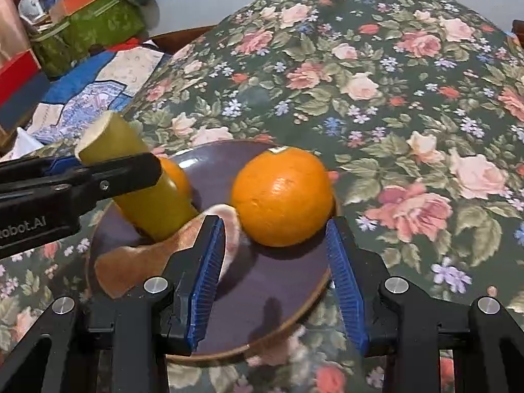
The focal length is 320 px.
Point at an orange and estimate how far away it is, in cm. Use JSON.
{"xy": [280, 194], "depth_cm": 18.1}
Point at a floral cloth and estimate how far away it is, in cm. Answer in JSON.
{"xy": [422, 109], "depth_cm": 29.1}
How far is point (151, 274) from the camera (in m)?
0.166
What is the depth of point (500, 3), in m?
1.000
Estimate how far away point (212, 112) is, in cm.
37.1
